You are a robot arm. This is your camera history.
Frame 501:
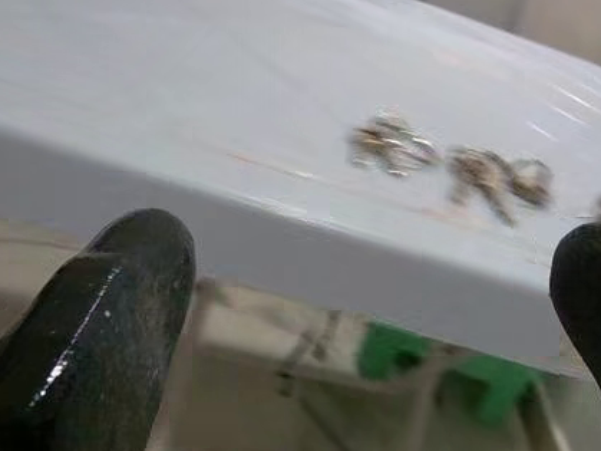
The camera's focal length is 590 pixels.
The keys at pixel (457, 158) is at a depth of 34.5 cm.
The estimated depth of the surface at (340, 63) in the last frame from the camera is 45.0 cm.
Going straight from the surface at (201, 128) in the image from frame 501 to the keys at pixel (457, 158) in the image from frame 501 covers 15.6 cm.
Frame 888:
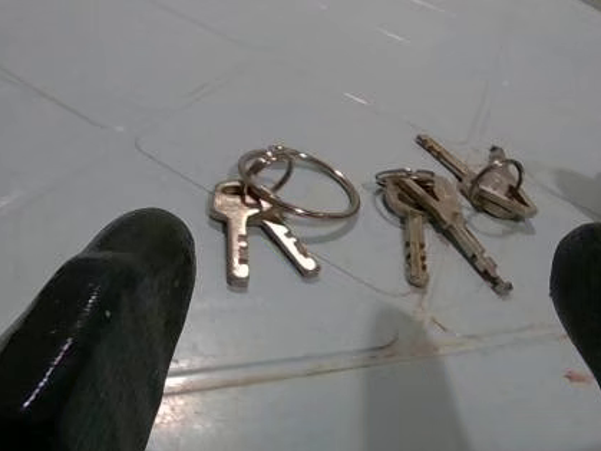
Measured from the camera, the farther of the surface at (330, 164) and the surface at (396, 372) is the surface at (330, 164).
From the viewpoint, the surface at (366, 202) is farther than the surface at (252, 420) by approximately 7.7 cm.
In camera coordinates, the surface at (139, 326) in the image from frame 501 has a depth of 7.7 cm.
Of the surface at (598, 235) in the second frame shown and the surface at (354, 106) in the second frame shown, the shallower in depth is the surface at (598, 235) in the second frame shown.
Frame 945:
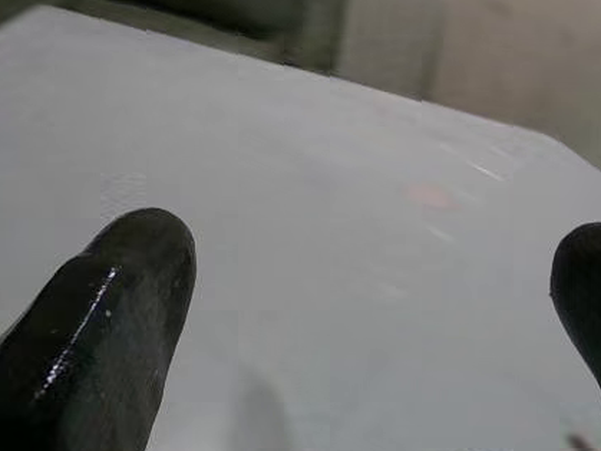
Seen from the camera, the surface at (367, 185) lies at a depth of 48.1 cm.
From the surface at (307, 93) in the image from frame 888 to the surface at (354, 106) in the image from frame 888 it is 2.3 cm.
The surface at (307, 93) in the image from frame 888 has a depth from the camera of 26.7 cm.
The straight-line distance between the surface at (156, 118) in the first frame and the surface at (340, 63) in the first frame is 21.7 cm.
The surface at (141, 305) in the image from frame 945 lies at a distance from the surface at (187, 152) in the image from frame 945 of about 36.5 cm.
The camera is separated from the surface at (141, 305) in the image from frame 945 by 7.8 cm.
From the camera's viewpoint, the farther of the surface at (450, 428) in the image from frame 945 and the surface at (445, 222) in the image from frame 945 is the surface at (445, 222) in the image from frame 945.
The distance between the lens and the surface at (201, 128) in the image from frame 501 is 27.9 cm.
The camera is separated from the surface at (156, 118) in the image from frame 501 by 27.3 cm.
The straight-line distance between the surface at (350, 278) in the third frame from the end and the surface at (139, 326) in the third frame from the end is 17.6 cm.
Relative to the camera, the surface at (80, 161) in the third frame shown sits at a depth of 36.9 cm.
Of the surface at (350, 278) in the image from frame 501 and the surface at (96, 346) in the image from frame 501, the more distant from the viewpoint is the surface at (350, 278) in the image from frame 501.
